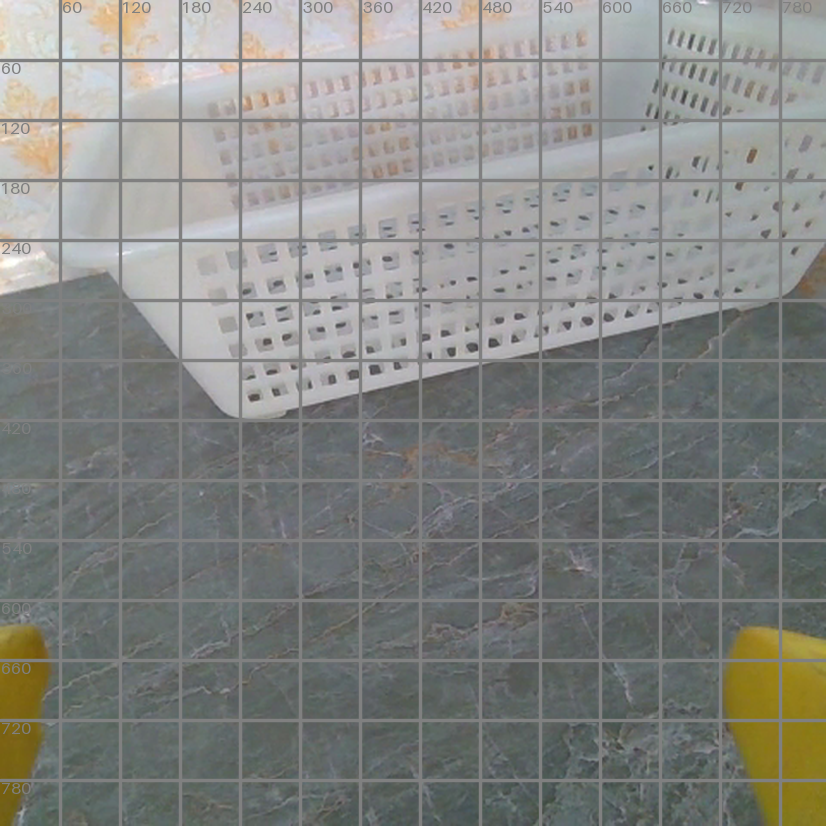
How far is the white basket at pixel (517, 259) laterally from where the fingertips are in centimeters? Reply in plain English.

Best guess: 4.9 cm right.

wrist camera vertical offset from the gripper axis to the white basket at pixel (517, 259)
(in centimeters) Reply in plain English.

Approximately 1.2 cm up.

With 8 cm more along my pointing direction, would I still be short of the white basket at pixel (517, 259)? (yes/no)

Yes.

